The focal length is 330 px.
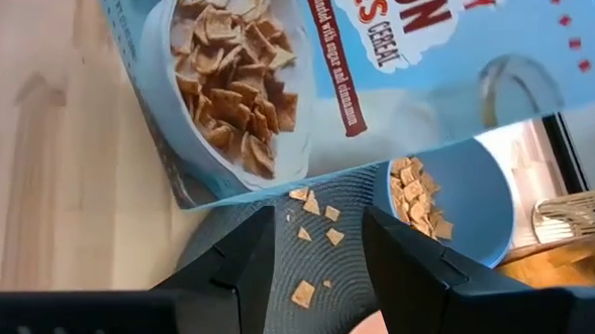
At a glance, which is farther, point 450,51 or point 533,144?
point 533,144

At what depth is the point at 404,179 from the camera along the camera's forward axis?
1.103 ft

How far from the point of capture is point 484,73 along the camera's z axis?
16.8 cm

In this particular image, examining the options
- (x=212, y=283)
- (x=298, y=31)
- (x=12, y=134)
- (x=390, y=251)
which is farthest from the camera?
(x=12, y=134)

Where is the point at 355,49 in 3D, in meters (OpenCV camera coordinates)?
(0.033, -0.067, 0.189)

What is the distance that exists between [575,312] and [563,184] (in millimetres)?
566

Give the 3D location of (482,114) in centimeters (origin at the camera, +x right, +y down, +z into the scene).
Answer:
(9.6, -2.7, 16.9)

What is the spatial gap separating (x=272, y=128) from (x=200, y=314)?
17.6cm

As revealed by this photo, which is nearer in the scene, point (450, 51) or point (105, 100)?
point (450, 51)

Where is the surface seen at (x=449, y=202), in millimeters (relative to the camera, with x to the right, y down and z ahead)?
(175, 41, 377)

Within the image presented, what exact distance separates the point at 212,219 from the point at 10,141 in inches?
7.16

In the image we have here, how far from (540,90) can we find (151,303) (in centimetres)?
19.0

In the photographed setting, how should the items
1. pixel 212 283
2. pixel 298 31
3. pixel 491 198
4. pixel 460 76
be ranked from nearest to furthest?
pixel 212 283 → pixel 460 76 → pixel 298 31 → pixel 491 198

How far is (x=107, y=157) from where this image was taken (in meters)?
0.30

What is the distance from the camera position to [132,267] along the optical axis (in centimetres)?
27.6

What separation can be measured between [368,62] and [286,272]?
0.21m

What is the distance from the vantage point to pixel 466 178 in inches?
14.39

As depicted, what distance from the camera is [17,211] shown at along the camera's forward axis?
0.26 m

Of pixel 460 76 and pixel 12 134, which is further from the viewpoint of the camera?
pixel 12 134

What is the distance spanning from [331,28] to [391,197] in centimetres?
16.1

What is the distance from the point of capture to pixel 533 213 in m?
0.44

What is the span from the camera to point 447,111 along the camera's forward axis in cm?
17.5

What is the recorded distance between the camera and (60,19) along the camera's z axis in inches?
12.62
